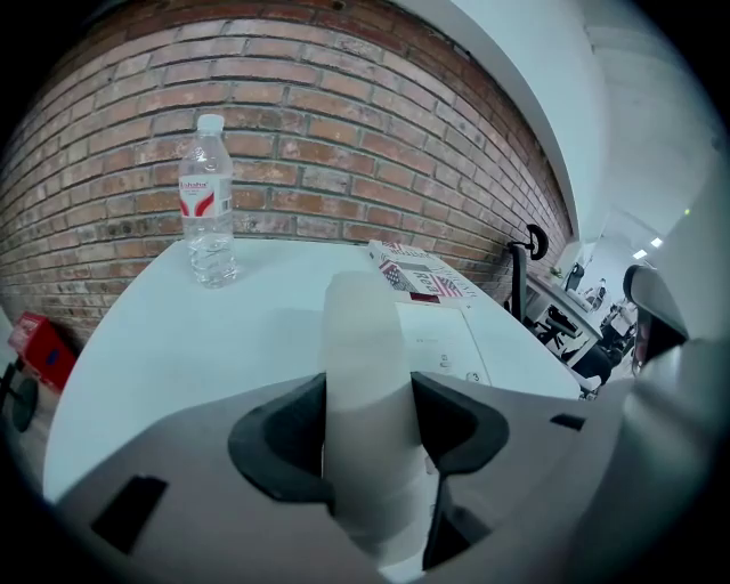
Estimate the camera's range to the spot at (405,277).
Somewhere near 31.4 centimetres.

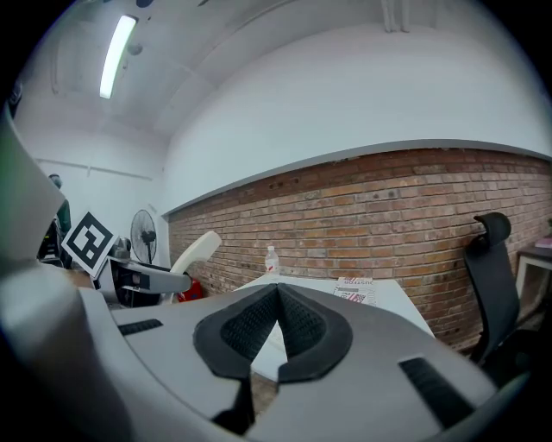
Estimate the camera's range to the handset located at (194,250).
Somewhere near 19.6 centimetres.

